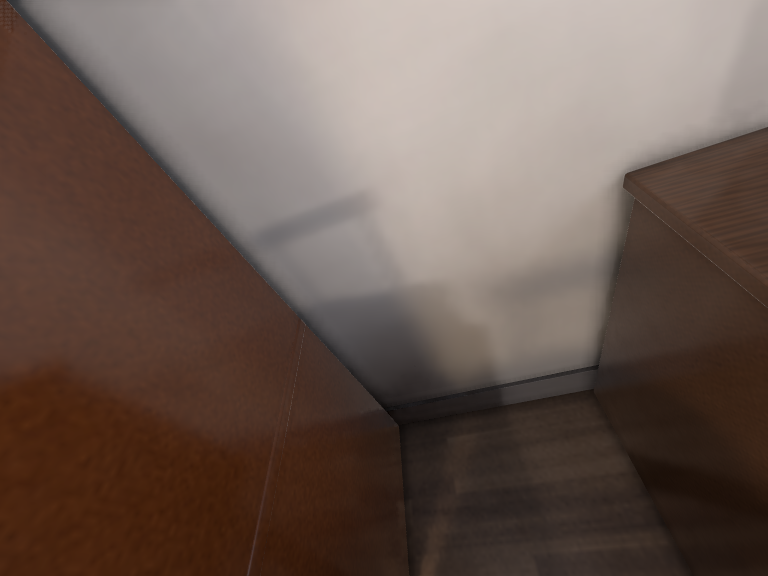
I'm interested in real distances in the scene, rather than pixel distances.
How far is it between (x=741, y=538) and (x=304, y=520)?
2.218 feet

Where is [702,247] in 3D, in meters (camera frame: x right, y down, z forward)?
(0.380, -0.048, 0.371)

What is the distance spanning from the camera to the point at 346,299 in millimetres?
660

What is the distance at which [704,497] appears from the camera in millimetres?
540

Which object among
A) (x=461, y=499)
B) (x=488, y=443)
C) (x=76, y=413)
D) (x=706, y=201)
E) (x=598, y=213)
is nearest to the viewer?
(x=76, y=413)

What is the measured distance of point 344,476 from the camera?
66.3cm

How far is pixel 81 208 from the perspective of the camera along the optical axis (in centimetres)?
32.2

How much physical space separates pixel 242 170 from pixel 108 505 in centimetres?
40.9

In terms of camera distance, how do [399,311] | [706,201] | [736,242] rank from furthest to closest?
1. [399,311]
2. [706,201]
3. [736,242]

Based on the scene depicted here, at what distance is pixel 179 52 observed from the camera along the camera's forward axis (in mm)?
357

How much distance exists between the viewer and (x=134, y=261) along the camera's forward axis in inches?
14.15

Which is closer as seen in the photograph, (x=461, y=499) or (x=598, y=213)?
(x=598, y=213)

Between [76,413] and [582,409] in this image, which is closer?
[76,413]

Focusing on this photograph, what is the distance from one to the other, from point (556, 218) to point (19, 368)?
0.678m

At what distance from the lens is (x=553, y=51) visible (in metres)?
0.369

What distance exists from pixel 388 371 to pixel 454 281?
1.215ft

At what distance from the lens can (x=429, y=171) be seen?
18.43 inches

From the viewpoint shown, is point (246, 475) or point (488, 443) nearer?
point (246, 475)

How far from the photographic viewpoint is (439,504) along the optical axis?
0.917 metres

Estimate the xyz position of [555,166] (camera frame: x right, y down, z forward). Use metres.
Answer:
(0.259, -0.183, 0.470)

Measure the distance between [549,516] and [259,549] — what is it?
0.764 m

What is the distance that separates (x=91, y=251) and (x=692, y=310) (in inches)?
29.28

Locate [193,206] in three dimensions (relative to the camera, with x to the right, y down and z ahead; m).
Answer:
(-0.288, -0.123, 0.471)
